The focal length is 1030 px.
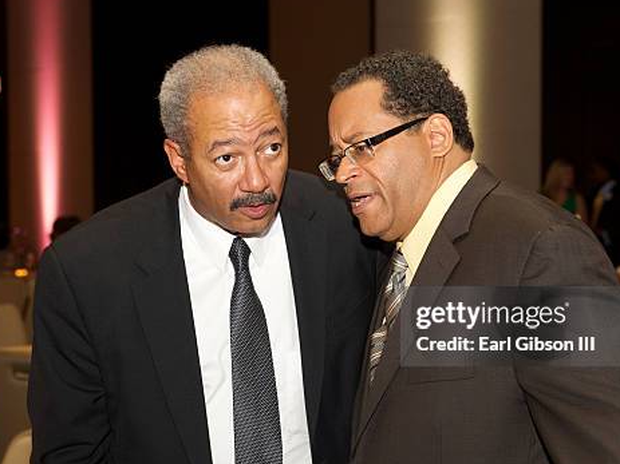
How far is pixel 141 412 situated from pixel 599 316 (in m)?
0.81

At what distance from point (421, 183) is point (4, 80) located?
14.4 metres

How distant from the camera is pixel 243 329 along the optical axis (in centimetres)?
189

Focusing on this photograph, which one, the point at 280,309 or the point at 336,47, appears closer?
the point at 280,309

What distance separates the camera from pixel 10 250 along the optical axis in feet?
33.2

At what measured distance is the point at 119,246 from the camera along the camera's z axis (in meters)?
1.90

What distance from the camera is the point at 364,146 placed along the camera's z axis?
1742mm

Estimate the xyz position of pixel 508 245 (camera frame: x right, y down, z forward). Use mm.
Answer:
(296, 20, 1530)

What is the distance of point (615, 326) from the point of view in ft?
4.85

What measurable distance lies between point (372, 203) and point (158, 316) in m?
0.44

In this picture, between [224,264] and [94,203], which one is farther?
[94,203]

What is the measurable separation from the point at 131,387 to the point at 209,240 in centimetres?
32

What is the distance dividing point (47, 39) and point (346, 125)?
9134 mm

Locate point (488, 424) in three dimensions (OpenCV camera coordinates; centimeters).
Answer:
(26, 29, 153)

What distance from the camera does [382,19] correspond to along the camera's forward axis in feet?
21.8

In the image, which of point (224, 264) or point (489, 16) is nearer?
point (224, 264)

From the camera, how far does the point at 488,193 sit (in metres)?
1.65

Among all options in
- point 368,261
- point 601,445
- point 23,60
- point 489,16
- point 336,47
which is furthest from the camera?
point 23,60

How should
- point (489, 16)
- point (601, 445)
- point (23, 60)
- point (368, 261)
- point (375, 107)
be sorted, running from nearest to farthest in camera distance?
point (601, 445)
point (375, 107)
point (368, 261)
point (489, 16)
point (23, 60)

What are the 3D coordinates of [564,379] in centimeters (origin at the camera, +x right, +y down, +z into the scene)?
(36, 21, 144)

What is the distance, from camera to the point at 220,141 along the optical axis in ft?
5.99

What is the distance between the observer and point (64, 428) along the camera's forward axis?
183cm

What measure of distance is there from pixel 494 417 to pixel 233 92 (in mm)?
735
